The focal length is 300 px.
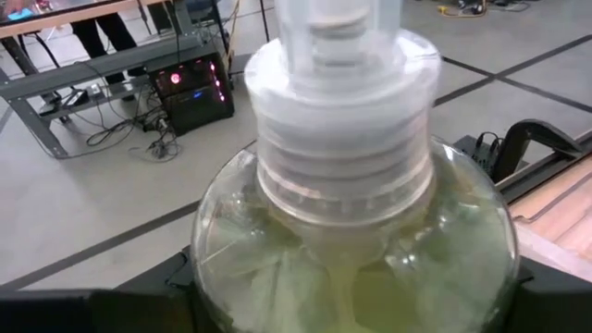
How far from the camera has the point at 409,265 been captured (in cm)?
7.1

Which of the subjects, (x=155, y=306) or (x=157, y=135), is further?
(x=157, y=135)

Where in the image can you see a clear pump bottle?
(351, 232)

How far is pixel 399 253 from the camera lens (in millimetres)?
72

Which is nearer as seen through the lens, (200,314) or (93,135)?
(200,314)

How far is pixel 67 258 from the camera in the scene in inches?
52.67

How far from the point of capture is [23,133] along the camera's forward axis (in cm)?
230.5

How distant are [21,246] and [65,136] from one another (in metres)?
1.03

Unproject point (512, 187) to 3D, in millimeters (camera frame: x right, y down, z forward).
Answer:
(240, 20, 331)

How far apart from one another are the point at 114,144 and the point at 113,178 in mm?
396

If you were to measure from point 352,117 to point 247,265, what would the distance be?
0.04 metres

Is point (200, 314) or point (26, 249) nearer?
point (200, 314)

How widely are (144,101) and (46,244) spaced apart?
1058mm

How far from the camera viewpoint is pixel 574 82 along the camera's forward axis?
204.0 cm

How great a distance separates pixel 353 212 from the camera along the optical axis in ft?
0.24

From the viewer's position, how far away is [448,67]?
2452 mm

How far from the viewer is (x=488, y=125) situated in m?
1.82

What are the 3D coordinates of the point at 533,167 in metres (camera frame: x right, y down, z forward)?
(0.273, -0.002, 0.344)
